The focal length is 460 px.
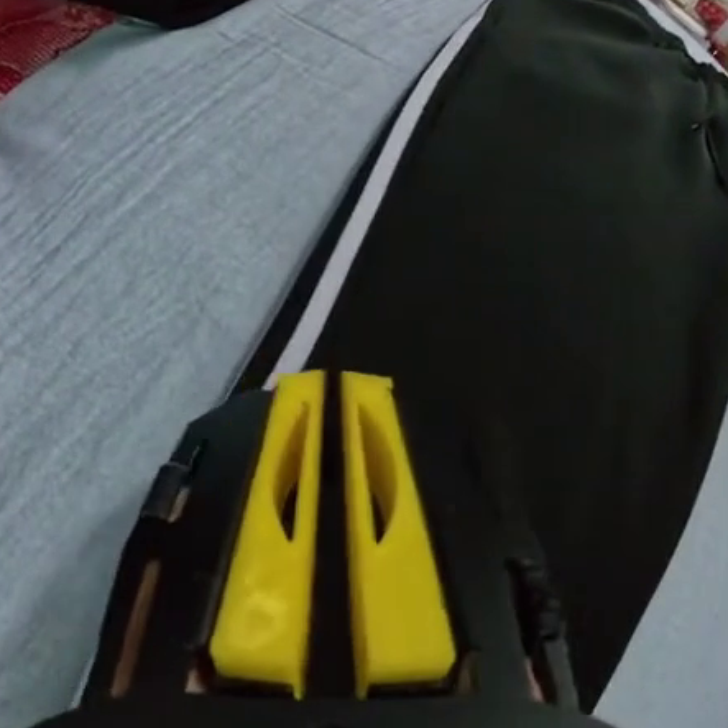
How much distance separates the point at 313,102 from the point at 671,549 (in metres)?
0.369

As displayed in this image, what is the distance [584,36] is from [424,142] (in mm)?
291

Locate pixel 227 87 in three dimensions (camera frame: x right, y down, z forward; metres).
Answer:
(-0.083, -0.176, 0.258)

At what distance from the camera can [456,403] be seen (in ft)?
0.759

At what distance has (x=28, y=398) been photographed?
17.5 cm

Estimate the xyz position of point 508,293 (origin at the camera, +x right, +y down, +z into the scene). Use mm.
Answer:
(83, -41, 261)

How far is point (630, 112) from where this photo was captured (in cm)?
36.2

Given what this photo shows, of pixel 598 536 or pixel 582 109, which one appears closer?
pixel 598 536

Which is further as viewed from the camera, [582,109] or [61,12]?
[582,109]

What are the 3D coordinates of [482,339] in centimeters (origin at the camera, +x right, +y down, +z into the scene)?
(6.4, -1.3, 24.6)

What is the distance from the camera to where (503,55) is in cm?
33.7

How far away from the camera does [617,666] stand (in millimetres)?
221

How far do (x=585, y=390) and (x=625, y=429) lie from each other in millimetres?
38

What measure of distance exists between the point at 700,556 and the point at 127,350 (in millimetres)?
383

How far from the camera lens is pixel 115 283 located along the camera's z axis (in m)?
0.204

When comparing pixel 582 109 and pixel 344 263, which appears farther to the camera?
pixel 582 109

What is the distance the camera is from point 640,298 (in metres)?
0.294

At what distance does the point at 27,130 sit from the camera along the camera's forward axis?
0.692ft

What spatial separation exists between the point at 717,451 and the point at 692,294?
0.395 feet

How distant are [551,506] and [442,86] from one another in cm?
28.9

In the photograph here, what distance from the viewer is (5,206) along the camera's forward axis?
19.5 cm
